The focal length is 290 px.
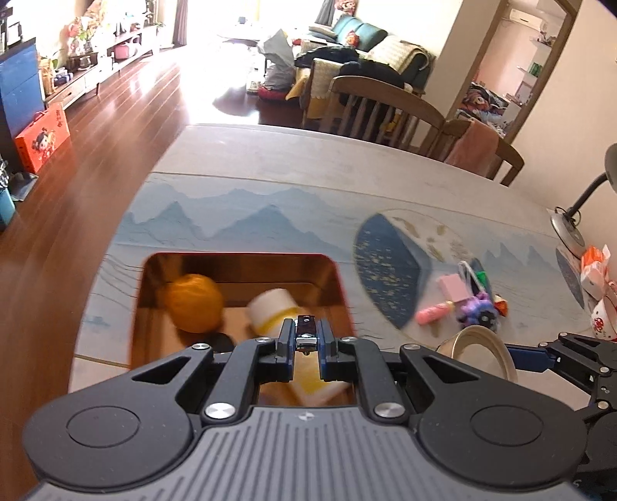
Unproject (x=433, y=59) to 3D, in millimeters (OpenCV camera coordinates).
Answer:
(940, -1444, 1596)

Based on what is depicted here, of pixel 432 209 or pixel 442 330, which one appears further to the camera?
pixel 432 209

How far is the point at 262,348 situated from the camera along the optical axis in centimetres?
10.3

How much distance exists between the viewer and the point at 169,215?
0.35 metres

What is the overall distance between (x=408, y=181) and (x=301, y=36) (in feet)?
9.56

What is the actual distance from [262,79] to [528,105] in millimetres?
2600

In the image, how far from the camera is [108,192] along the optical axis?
52.21 inches

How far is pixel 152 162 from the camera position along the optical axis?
1.55 meters

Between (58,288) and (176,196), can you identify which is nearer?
(176,196)

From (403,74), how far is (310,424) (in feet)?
7.34

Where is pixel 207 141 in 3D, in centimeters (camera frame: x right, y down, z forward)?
(-17.5, -20.9, 47.0)

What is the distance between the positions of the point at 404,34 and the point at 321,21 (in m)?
2.22

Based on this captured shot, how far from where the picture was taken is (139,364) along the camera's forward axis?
0.656ft

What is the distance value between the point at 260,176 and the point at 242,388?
15.92 inches

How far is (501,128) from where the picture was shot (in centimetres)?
245.2

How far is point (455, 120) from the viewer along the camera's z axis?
895 millimetres

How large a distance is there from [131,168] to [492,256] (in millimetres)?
1823

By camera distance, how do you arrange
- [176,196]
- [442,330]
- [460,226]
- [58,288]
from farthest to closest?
[58,288], [460,226], [176,196], [442,330]

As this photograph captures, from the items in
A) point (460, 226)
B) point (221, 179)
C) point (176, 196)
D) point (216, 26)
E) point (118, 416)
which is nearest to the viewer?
point (118, 416)

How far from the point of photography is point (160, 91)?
221.7 cm

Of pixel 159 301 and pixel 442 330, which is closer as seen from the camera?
pixel 159 301

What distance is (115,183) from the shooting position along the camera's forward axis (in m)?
1.38

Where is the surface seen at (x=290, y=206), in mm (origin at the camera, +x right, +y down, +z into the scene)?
(-20, -72, 408)
